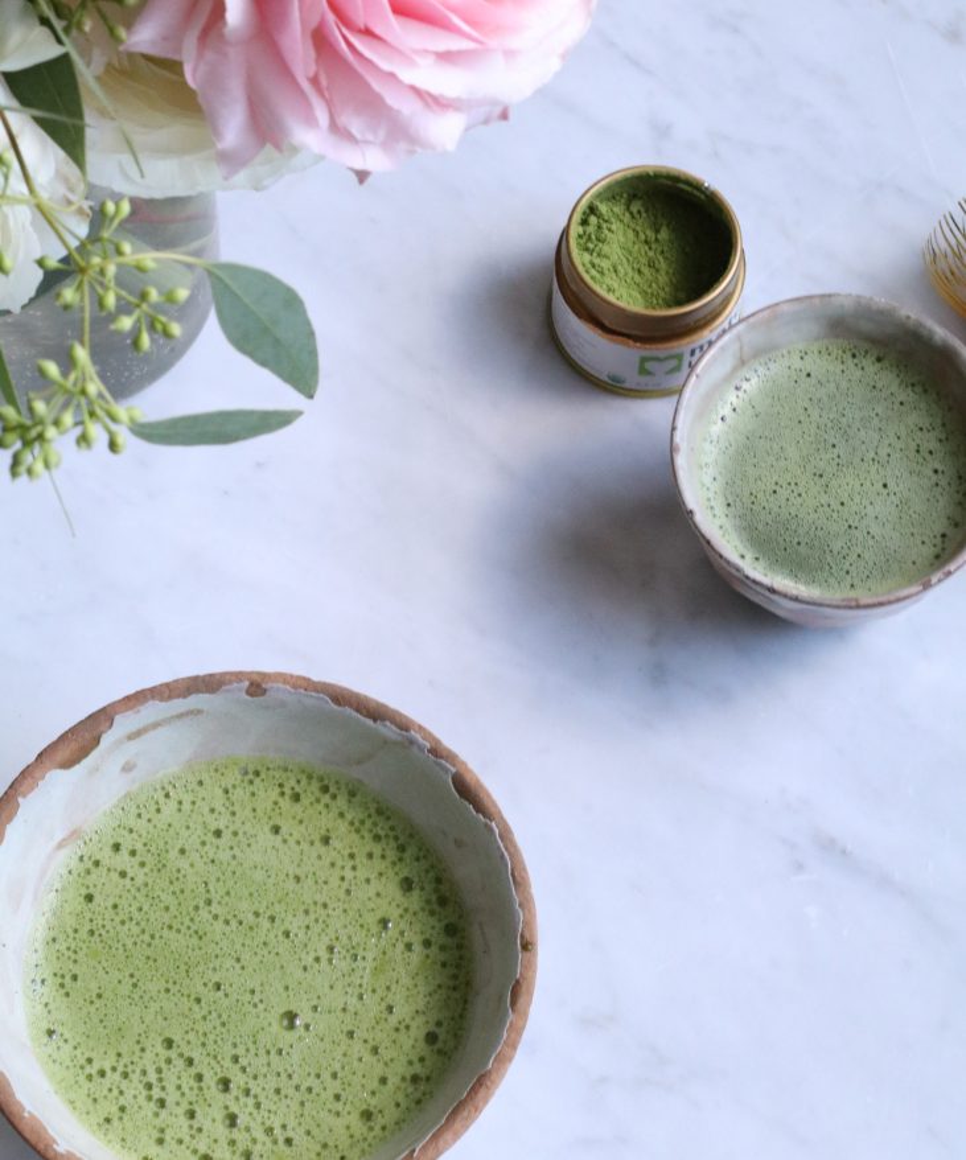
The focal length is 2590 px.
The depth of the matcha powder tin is 87.4 cm.
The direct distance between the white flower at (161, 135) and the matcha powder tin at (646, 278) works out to 23.6 cm.
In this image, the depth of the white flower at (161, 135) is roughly 68.5 cm.
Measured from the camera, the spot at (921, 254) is 91.6 cm away.
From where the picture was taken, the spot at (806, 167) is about 92.3 cm away.
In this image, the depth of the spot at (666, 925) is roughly 84.5 cm.
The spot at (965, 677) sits 87.3 cm from the camera.
